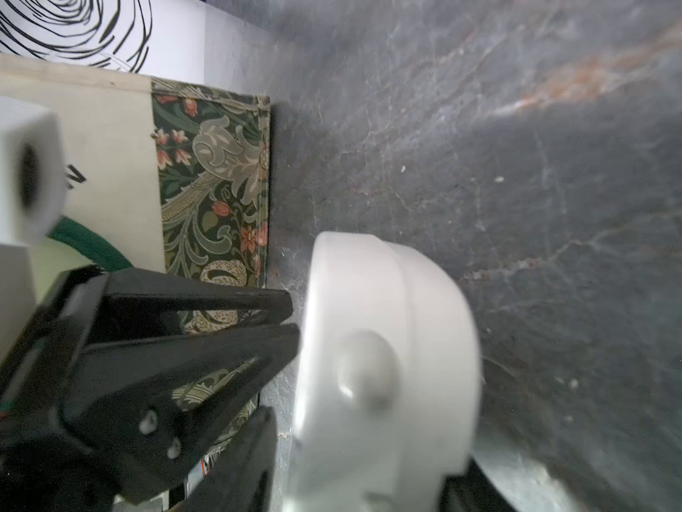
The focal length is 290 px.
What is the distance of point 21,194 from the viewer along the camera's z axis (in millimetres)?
87

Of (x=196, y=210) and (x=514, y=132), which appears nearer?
(x=514, y=132)

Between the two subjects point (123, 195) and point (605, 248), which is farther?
point (123, 195)

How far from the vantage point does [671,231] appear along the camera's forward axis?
0.066 m

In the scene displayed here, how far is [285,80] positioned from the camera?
25.2 centimetres

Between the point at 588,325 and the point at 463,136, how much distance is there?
2.80 inches

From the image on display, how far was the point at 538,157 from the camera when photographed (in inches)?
3.47

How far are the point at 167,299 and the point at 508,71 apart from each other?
15.6cm

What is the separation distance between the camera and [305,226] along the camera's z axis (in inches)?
8.63

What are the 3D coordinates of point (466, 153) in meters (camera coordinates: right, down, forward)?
(0.048, -0.036, 0.108)

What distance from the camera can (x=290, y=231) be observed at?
24.4 cm

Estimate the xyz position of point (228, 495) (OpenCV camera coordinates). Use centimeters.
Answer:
(-2.5, 4.9, 6.3)

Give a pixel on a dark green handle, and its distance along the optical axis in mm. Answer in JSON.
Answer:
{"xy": [88, 248], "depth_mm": 178}

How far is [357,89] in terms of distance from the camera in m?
0.163

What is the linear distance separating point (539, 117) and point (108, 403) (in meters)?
0.157

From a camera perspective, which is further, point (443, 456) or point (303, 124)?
point (303, 124)

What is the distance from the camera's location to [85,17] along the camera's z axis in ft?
1.798

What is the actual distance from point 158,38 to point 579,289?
825 millimetres
